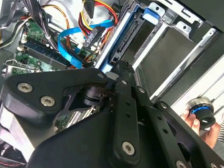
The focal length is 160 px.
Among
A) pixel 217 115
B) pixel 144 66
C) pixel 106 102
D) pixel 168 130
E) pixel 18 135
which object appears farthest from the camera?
pixel 217 115

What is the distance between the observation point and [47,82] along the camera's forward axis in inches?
3.18

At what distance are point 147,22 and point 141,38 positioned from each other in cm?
1.8

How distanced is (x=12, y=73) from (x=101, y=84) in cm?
33.6

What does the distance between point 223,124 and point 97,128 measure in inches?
31.14

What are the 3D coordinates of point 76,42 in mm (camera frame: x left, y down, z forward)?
(61, -73, 276)

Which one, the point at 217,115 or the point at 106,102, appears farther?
the point at 217,115

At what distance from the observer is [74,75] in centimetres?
9.9

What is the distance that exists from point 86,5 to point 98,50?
3.86 inches

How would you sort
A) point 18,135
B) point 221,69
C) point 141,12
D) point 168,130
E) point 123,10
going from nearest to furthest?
point 18,135
point 168,130
point 141,12
point 123,10
point 221,69

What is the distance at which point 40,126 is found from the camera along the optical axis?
2.67 inches

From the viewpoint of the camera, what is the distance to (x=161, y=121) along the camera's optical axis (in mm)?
91

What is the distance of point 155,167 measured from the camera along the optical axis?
0.069 metres

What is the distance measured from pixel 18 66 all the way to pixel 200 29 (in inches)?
13.22

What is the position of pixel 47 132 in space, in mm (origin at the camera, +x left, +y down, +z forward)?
(28, 21, 70)

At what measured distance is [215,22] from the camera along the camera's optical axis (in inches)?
5.69

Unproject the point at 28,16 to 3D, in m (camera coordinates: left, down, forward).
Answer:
(0.147, -0.120, 0.274)

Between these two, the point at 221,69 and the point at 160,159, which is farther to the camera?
the point at 221,69

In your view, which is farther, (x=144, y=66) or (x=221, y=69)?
(x=221, y=69)

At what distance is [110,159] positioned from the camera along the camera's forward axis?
61 mm

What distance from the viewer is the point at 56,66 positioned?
0.341 m

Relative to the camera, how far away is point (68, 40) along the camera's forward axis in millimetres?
282

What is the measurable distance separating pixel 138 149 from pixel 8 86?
60 millimetres
